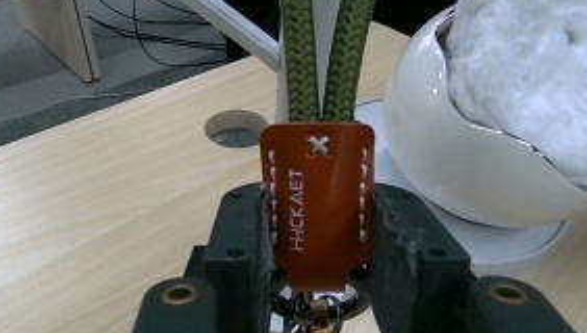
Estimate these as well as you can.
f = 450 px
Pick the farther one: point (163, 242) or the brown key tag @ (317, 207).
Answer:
For point (163, 242) versus the brown key tag @ (317, 207), the deeper object is point (163, 242).
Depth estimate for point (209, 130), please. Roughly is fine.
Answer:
Seen from the camera, point (209, 130) lies at a depth of 34 cm.
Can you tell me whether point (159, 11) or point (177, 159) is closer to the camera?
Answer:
Weighing point (159, 11) against point (177, 159) for camera distance, the nearer is point (177, 159).
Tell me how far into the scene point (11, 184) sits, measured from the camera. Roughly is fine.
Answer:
From the lens, point (11, 184) is about 28 cm away.
